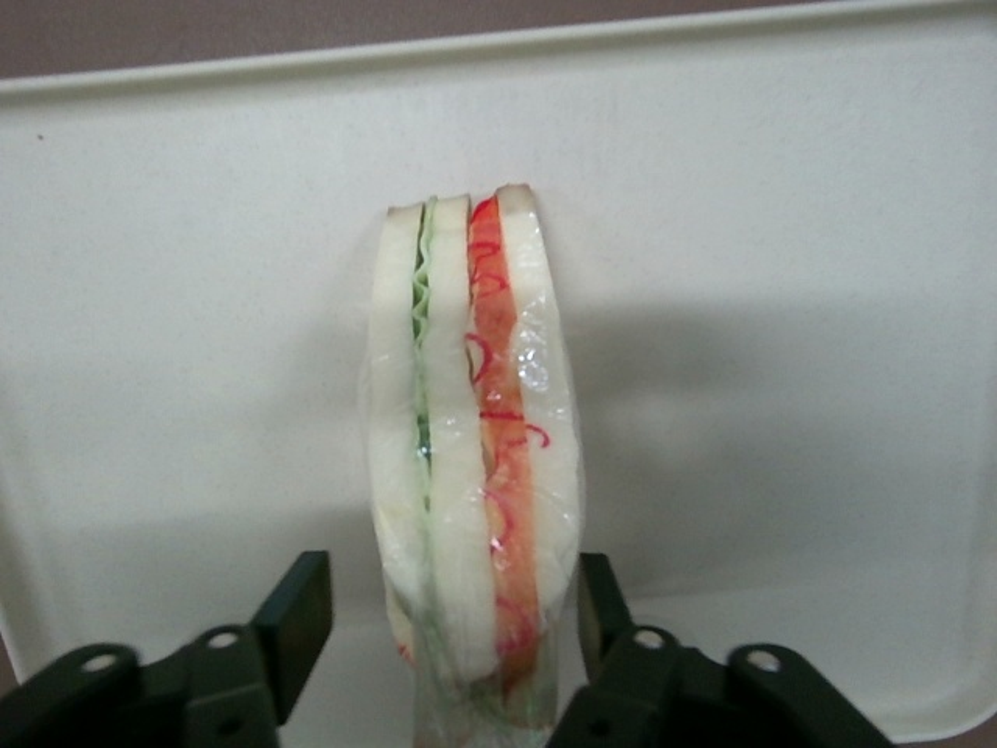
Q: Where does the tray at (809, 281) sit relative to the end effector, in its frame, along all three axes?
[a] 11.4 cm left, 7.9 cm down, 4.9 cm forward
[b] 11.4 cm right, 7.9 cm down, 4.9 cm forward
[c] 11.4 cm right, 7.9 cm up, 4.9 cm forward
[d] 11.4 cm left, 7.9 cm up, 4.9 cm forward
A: c
